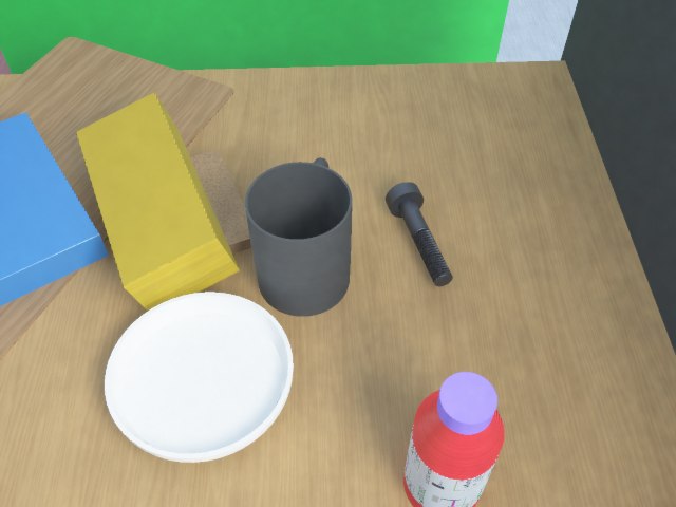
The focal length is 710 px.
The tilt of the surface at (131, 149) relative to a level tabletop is 15°.
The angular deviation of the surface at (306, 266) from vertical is 0°.
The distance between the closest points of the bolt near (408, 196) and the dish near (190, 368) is 12.3 centimetres.
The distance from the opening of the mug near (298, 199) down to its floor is 9.1 centimetres.
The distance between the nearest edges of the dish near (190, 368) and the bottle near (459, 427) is 9.0 centimetres.
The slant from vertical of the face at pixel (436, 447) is 27°.
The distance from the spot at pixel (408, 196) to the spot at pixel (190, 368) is 22.4 centimetres.
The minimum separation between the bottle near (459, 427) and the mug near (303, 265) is 13.0 centimetres.
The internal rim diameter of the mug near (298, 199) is 7.2 centimetres.
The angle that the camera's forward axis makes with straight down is 38°.
